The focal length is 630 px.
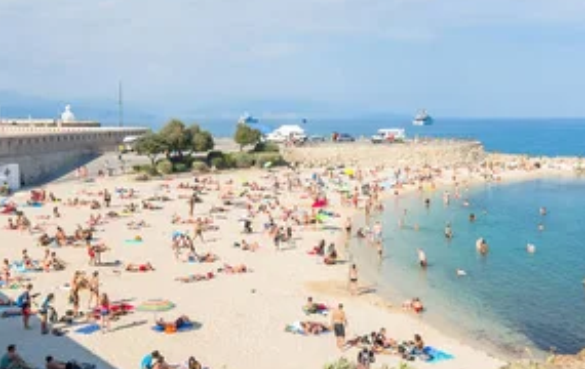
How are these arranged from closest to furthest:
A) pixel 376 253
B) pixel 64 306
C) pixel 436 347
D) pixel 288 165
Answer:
1. pixel 436 347
2. pixel 64 306
3. pixel 376 253
4. pixel 288 165

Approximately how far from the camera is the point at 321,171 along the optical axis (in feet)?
201

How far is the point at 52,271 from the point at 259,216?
48.1 ft

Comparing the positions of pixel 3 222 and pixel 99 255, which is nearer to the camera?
pixel 99 255

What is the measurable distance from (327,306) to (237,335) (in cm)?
400

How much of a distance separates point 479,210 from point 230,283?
986 inches

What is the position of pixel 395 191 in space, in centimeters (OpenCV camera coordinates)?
(869, 61, 5208)

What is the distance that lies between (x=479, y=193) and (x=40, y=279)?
1464 inches

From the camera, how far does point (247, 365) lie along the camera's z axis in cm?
1636

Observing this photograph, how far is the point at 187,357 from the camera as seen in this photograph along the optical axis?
16875mm

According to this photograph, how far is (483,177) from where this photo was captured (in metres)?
61.8

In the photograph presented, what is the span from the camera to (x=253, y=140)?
2508 inches

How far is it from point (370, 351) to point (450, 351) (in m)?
2.37

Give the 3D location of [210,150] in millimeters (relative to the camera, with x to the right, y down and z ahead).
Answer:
(-7480, -3263, 60570)

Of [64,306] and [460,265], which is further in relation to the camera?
[460,265]

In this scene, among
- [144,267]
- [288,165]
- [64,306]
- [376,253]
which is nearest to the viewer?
[64,306]

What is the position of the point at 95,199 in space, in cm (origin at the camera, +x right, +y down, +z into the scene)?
(-1197, 85, 4101)

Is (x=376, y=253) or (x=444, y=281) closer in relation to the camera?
(x=444, y=281)

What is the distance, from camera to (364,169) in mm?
64982

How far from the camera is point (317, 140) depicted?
75457 millimetres

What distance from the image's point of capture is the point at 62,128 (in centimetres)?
6746

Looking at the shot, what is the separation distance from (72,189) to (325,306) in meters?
29.1

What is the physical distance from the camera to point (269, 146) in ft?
221
